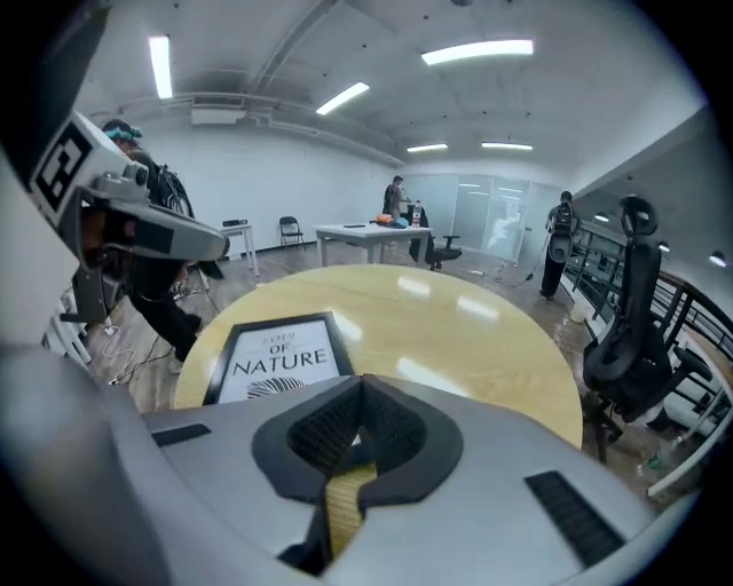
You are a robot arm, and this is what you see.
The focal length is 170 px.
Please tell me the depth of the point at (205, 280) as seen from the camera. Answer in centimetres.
The camera is 181.5 cm from the point at (205, 280).

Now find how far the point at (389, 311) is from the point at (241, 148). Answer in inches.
My estimate is 174.9 in.

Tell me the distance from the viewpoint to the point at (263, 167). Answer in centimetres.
The point at (263, 167) sits about 294.9 cm away.

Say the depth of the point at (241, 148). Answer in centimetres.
Depth: 245.5 cm.

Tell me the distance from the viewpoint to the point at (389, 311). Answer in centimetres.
Looks like 29.3 cm.

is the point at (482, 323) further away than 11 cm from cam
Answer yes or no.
Yes

